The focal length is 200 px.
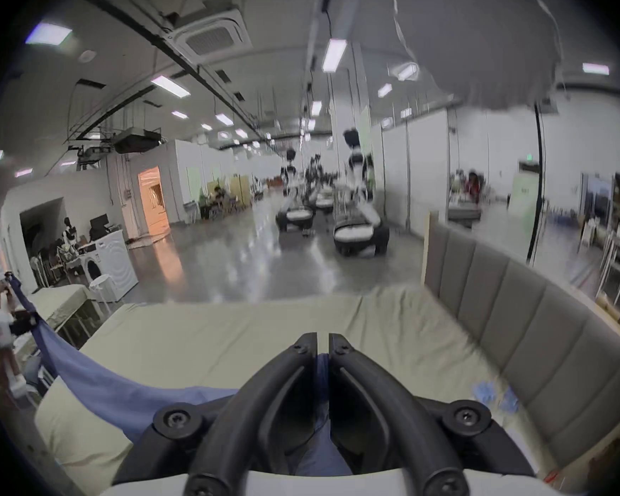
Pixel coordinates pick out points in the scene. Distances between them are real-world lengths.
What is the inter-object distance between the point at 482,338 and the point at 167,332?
1.363 m

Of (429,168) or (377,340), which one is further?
(429,168)

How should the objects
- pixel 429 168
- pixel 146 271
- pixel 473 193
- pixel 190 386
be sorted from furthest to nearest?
1. pixel 473 193
2. pixel 146 271
3. pixel 429 168
4. pixel 190 386

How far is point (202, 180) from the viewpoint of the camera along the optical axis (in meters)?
7.141

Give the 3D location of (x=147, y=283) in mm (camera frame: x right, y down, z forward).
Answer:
(-2544, 527, 2461)

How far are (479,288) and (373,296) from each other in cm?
53.5

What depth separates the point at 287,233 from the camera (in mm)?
4106

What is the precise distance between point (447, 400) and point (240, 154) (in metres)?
8.484

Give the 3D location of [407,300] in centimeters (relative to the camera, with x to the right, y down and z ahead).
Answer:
(47.7, 26.0, 89.2)

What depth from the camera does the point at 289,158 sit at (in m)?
3.687

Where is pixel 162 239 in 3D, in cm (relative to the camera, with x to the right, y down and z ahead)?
(-452.2, -28.7, 516.1)

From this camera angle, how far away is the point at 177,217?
6.346 meters

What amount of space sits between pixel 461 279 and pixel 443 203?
187.5 centimetres

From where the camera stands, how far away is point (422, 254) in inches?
97.49

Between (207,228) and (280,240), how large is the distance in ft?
9.985

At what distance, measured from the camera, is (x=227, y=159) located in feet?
23.357

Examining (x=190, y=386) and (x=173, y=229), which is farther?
(x=173, y=229)

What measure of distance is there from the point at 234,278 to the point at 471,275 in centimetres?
242.6

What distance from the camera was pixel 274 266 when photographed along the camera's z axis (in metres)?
2.663

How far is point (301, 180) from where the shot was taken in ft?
12.863

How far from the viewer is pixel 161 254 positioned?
3733 mm

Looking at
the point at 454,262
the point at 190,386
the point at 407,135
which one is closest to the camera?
the point at 190,386
